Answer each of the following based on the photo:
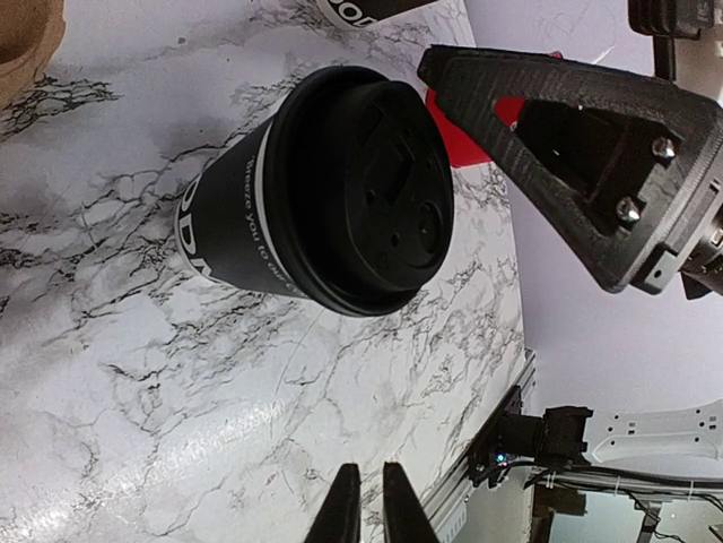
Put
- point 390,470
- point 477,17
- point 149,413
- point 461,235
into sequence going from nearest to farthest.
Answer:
point 390,470
point 149,413
point 461,235
point 477,17

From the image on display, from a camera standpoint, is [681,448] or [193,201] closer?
[193,201]

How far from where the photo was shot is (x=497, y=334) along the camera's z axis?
1.708 ft

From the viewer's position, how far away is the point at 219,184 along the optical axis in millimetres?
133

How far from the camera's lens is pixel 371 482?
292mm

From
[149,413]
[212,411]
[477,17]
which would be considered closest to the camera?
[149,413]

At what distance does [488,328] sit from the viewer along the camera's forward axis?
0.49 metres

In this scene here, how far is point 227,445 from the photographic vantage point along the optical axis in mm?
196

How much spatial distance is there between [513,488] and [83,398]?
706 mm

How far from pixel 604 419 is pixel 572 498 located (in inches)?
111.15

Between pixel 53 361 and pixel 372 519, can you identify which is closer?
pixel 53 361

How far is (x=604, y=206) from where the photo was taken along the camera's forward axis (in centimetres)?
9.8

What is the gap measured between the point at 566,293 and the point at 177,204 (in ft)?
2.07

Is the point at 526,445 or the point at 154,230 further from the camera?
the point at 526,445

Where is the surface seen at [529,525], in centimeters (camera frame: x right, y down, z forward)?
(39.7, 60.8, 75.2)

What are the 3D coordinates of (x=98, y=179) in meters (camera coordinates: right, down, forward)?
(-0.129, -0.048, 0.147)

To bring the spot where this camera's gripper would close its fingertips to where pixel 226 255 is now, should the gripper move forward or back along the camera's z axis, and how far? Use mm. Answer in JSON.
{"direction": "forward", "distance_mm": 45}

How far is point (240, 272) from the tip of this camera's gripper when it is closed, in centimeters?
8.9

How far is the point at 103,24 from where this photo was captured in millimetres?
138

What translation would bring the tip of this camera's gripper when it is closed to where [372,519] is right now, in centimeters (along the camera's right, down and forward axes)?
(0.2, 15.9, 19.8)

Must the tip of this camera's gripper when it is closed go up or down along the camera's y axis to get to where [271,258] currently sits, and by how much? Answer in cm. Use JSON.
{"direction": "up", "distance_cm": 5.9}

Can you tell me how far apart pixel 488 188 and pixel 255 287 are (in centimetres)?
44.5

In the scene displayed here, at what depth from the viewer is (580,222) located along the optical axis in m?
0.10

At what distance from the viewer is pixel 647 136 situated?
0.267 feet

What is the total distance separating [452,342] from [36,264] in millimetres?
377

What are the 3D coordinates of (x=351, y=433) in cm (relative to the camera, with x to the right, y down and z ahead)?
(-1.3, 11.9, 27.8)

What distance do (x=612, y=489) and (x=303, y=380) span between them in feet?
2.40
